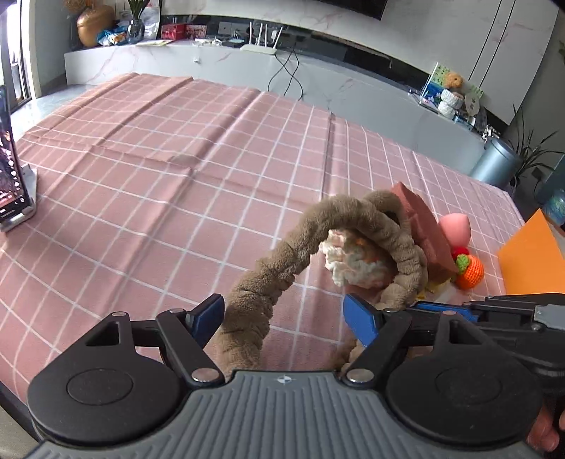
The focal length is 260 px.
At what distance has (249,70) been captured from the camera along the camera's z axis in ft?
4.16

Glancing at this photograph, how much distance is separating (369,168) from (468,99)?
1532 mm

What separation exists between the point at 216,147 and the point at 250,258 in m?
0.19

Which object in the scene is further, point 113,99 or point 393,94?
point 393,94

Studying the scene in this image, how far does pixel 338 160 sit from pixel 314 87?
114.5cm

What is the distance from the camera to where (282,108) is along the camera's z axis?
486mm

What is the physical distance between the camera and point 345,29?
119.1 centimetres

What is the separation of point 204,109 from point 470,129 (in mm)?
1662

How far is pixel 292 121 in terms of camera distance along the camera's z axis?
1.496ft

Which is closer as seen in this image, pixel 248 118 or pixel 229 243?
pixel 229 243

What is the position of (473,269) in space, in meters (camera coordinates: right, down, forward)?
(0.233, 0.040, 0.262)

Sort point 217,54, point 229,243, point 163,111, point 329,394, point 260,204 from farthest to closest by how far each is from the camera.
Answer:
point 217,54 → point 163,111 → point 260,204 → point 229,243 → point 329,394

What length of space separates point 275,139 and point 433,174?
0.32 meters

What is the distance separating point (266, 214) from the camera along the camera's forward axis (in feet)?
0.96

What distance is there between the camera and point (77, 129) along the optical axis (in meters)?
0.33

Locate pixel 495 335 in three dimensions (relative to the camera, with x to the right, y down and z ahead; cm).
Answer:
(12.0, 5.7, 10.6)

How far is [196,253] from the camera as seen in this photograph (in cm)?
24.1

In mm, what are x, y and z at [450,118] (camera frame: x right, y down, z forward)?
(1038, -741, 1293)

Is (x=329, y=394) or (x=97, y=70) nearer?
(x=329, y=394)

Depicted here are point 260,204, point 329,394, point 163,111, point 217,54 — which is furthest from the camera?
point 217,54

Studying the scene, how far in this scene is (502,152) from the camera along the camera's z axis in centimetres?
107.6

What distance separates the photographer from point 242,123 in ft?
1.36

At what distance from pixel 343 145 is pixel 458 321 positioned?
405 mm
